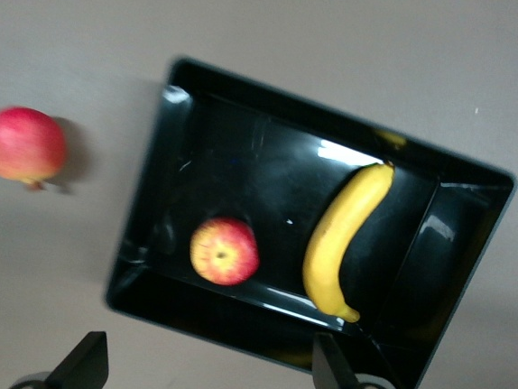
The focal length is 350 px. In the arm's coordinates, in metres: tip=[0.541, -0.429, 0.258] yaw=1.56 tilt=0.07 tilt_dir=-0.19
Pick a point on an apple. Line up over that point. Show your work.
Apple: at (224, 255)
Going straight down, the gripper lands at: (224, 251)
Gap right in the image ≈ 0.000 m
Gap up in the image ≈ -0.004 m
Image right, in the arm's axes = (cos(yaw), sin(yaw)) = (cos(1.56), sin(1.56)) = (0.011, 1.000)
Image up, in the arm's axes = (-sin(yaw), cos(yaw)) = (-1.000, 0.011)
Move = gap right × image right + gap up × image up = 0.000 × (0.011, 1.000) + (-0.004) × (-1.000, 0.011) = (0.004, 0.000) m
Goal = tip + move = (0.541, -0.429) + (0.004, 0.000) = (0.545, -0.429) m
Distance to move = √(0.004² + 0.000²) = 0.004 m
Lined up already (within 0.02 m)? 0.004 < 0.02, so yes
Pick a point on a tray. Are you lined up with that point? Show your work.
Tray: at (244, 150)
Going straight down, the gripper lands at: (224, 251)
Gap right in the image ≈ 0.022 m
Gap up in the image ≈ 0.103 m
Image right, in the arm's axes = (cos(yaw), sin(yaw)) = (cos(1.56), sin(1.56)) = (0.011, 1.000)
Image up, in the arm's axes = (-sin(yaw), cos(yaw)) = (-1.000, 0.011)
Move = gap right × image right + gap up × image up = 0.022 × (0.011, 1.000) + 0.103 × (-1.000, 0.011) = (-0.103, 0.023) m
Goal = tip + move = (0.541, -0.429) + (-0.103, 0.023) = (0.438, -0.406) m
Distance to move = √((-0.103)² + 0.023²) = 0.106 m
Lined up (within 0.02 m)? 0.106 ≥ 0.02, so no
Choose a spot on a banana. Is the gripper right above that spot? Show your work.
Banana: at (366, 189)
Going straight down, the gripper lands at: (224, 251)
Gap right in the image ≈ 0.149 m
Gap up in the image ≈ 0.060 m
Image right, in the arm's axes = (cos(yaw), sin(yaw)) = (cos(1.56), sin(1.56)) = (0.011, 1.000)
Image up, in the arm's axes = (-sin(yaw), cos(yaw)) = (-1.000, 0.011)
Move = gap right × image right + gap up × image up = 0.149 × (0.011, 1.000) + 0.060 × (-1.000, 0.011) = (-0.058, 0.150) m
Goal = tip + move = (0.541, -0.429) + (-0.058, 0.150) = (0.483, -0.279) m
Distance to move = √((-0.058)² + 0.150²) = 0.161 m
Lined up (within 0.02 m)? 0.161 ≥ 0.02, so no
